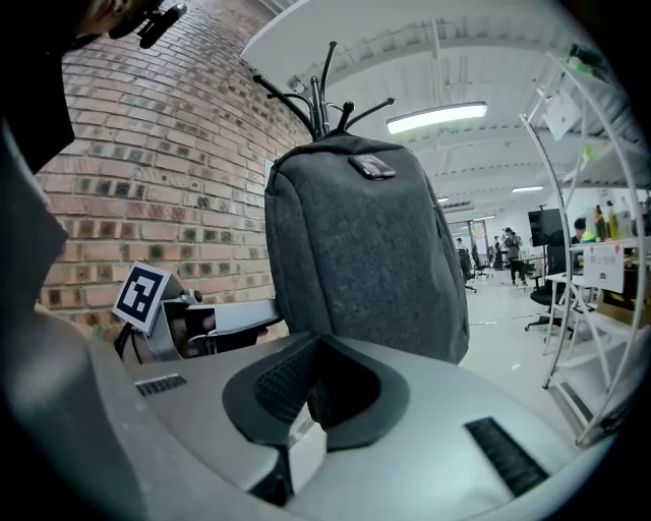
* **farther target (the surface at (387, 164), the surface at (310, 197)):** The surface at (387, 164)
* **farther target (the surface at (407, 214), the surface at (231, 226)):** The surface at (231, 226)
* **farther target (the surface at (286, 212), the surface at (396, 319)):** The surface at (286, 212)
